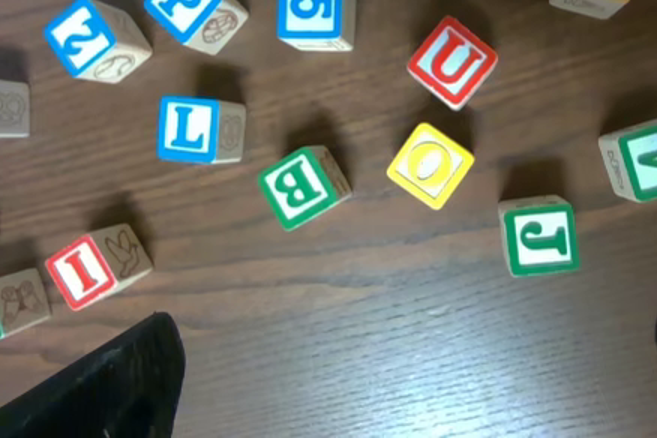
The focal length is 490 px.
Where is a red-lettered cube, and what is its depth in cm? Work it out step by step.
Location: (453, 63)
Opposite edges: (431, 90), (474, 36)
Apparent size = √((474 − 431)² + (90 − 36)²) = 69 px
Real size ≈ 3.0 cm
Distance = focal length × real size ÷ apparent size = 490 × 3.0 ÷ 69 = 21.3 cm
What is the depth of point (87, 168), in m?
0.270
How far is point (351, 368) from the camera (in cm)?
25.9
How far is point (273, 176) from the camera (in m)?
0.227
